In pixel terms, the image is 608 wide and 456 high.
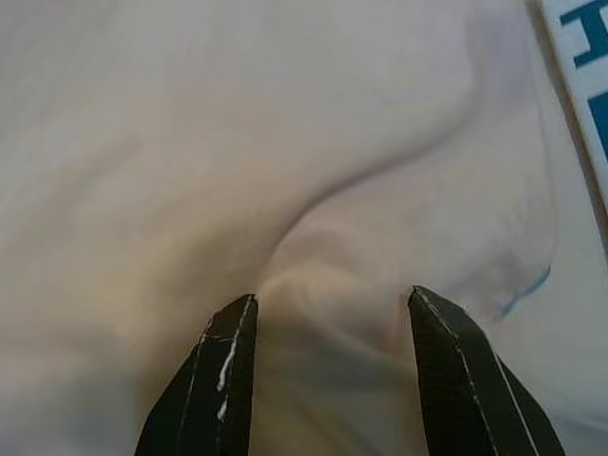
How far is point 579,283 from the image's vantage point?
20.3cm

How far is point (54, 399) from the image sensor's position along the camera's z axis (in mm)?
105

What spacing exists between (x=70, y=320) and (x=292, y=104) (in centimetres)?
7.7

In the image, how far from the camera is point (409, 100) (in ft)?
0.46

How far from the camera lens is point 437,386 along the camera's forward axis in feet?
0.30

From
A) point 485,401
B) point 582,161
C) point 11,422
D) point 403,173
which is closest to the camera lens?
point 485,401

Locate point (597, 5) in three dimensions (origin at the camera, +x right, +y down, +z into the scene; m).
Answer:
(0.151, -0.114, 0.261)

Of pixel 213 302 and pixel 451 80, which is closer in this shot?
pixel 213 302

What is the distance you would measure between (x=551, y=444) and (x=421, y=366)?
0.03 metres

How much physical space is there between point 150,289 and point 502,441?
0.254ft

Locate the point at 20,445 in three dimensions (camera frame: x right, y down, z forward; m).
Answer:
(-0.058, 0.045, 0.103)

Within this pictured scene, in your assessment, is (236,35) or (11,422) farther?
(236,35)

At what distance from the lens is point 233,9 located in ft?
0.50

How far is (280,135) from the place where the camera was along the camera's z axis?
131 millimetres

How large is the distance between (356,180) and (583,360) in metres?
0.13

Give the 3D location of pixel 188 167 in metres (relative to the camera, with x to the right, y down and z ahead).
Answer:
(-0.029, -0.015, 0.128)

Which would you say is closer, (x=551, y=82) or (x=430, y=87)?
(x=430, y=87)

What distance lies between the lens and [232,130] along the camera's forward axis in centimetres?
13.4

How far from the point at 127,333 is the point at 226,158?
0.158 feet

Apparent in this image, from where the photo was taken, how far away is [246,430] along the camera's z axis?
0.09m

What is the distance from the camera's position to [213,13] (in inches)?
5.99

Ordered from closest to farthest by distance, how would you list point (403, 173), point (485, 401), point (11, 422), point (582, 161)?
1. point (485, 401)
2. point (11, 422)
3. point (403, 173)
4. point (582, 161)
